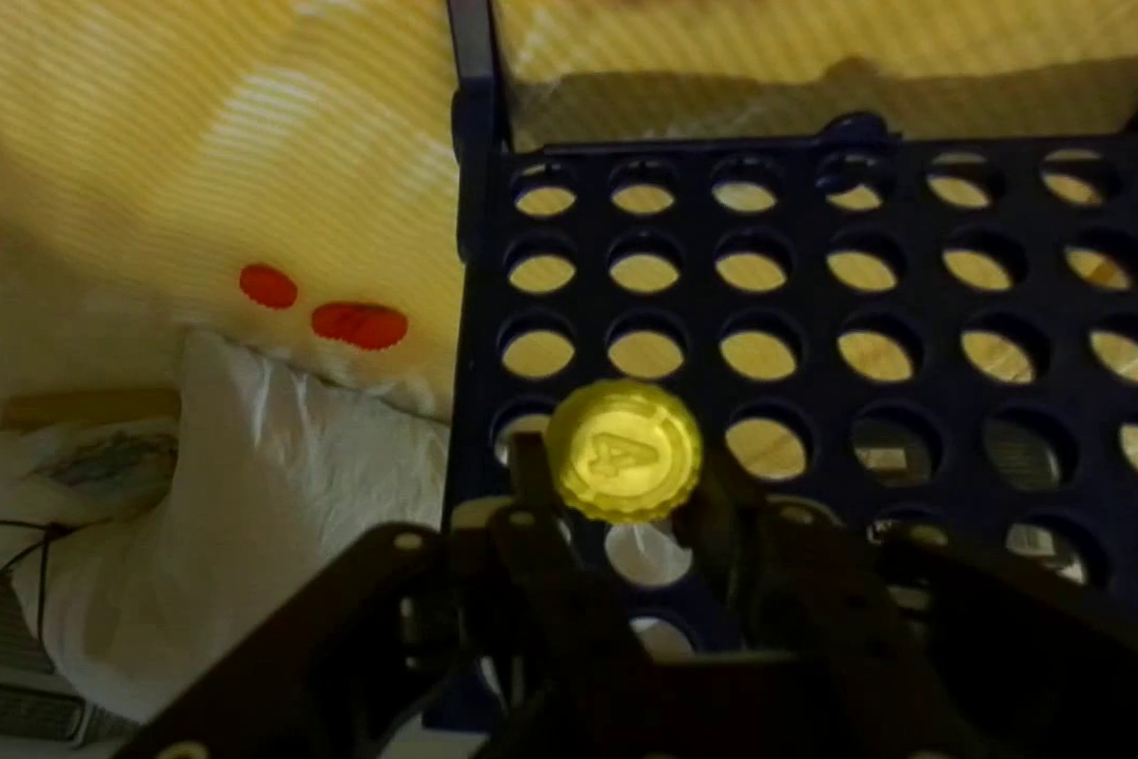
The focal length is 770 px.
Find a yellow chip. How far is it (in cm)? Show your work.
Pixel: (624, 435)
Opposite edges: (547, 453), (702, 448)
Apparent size = √((702 − 547)² + (453 − 448)²) = 155 px
Real size ≈ 3.1 cm
Depth = focal length × real size / apparent size = 770 × 3.1 / 155 = 15.4 cm
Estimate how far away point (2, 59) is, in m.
0.307
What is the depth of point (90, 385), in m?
0.525
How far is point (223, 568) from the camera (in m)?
0.492
